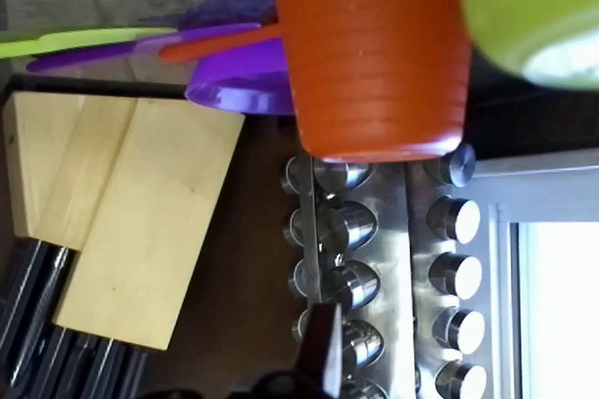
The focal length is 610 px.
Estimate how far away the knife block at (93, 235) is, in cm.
50.2
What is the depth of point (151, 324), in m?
0.529
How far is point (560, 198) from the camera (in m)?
0.672
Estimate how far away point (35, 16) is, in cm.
31.2
